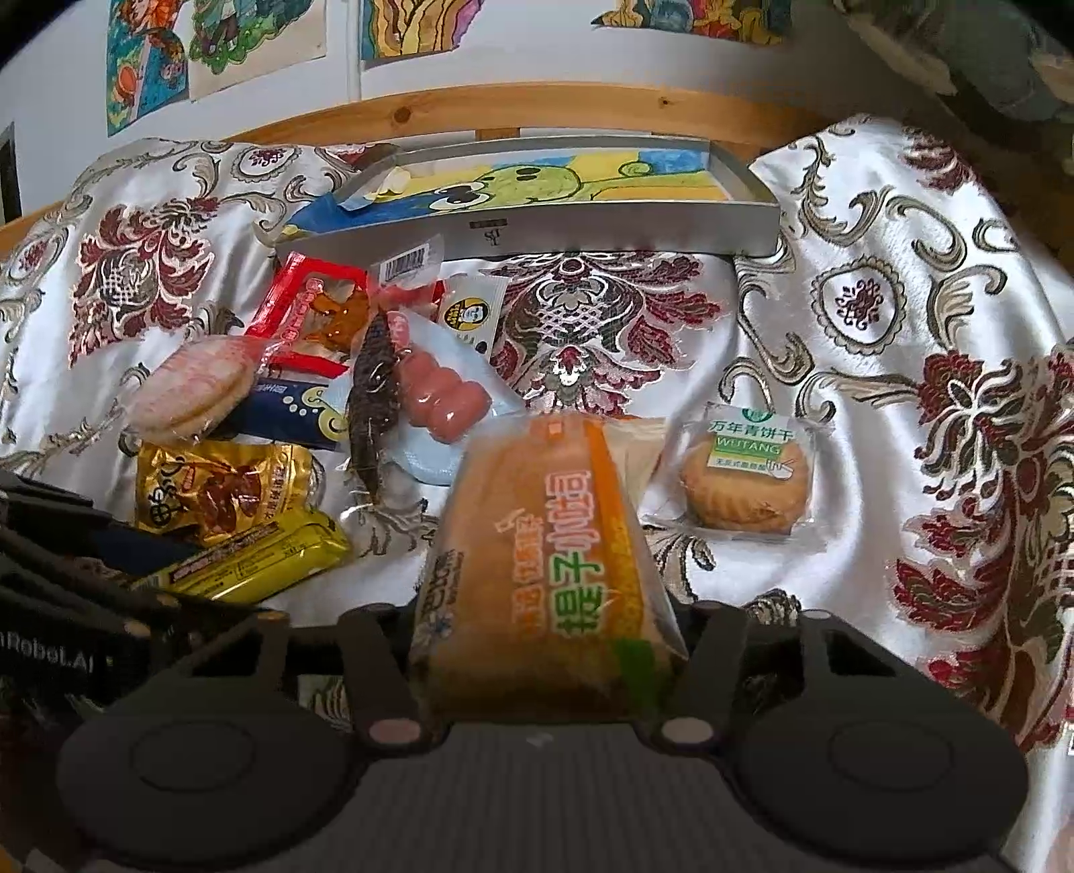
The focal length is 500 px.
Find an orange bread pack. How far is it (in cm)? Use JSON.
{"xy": [546, 614], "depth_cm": 8.3}
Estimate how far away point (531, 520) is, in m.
0.102
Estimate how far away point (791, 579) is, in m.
0.147
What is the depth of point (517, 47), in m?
0.431
